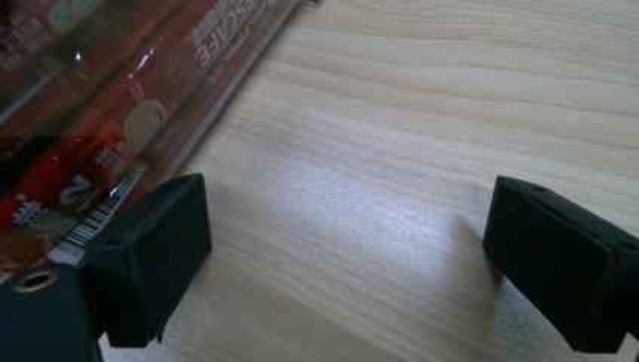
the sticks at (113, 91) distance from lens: 81 millimetres
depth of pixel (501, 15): 156 millimetres
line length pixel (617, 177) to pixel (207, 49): 151 millimetres
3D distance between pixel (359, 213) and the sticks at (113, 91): 80 millimetres
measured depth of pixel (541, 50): 146 millimetres
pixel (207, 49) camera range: 105 millimetres
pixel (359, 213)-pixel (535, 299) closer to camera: pixel (535, 299)
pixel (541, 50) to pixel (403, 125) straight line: 79 millimetres
